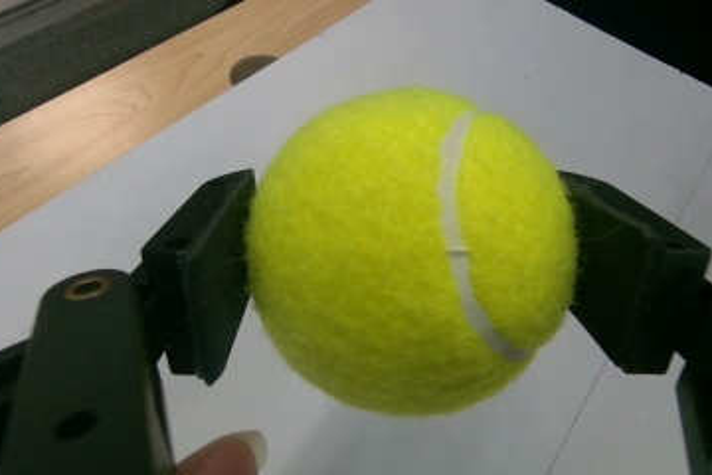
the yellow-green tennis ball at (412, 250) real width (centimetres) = 6.7
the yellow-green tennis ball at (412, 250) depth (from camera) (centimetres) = 7.4
